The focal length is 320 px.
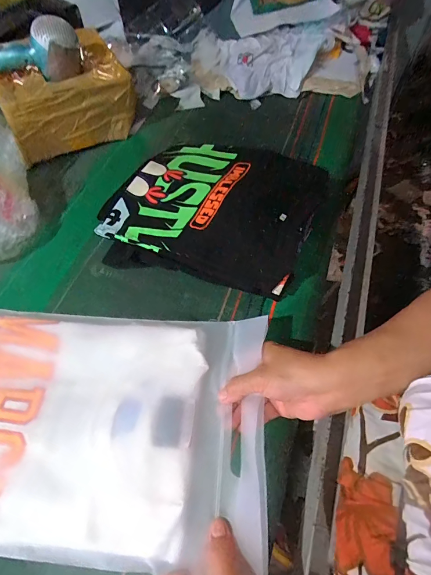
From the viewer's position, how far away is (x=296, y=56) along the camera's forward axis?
69.0 centimetres

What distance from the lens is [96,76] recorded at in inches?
21.90

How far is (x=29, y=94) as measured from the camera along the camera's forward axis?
0.525 metres

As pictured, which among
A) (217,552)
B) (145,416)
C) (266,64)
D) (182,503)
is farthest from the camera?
(266,64)

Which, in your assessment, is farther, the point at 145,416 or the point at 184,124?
the point at 184,124

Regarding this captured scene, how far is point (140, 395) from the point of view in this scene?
351 mm

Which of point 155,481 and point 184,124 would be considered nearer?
point 155,481

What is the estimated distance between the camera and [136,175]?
0.495 m

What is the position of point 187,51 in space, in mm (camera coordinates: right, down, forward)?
(-68, -569, 781)

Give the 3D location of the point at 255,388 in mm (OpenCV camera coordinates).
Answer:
(40, 100, 319)

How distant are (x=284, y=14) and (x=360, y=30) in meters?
0.237

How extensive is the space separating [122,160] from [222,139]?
0.715 ft

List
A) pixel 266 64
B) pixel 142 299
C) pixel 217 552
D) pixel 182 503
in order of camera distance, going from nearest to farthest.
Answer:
pixel 217 552, pixel 182 503, pixel 142 299, pixel 266 64

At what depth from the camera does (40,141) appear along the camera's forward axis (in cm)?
55.9

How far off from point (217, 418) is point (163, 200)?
0.299 m

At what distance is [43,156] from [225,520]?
24.27 inches

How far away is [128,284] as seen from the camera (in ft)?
1.503

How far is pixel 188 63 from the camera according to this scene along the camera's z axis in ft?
2.492

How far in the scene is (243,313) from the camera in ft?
1.400

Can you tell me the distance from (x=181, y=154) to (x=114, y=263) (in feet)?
0.691

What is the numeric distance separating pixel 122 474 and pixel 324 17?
925mm

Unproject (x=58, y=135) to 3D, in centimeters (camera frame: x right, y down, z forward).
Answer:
(-27.6, -26.8, 56.9)
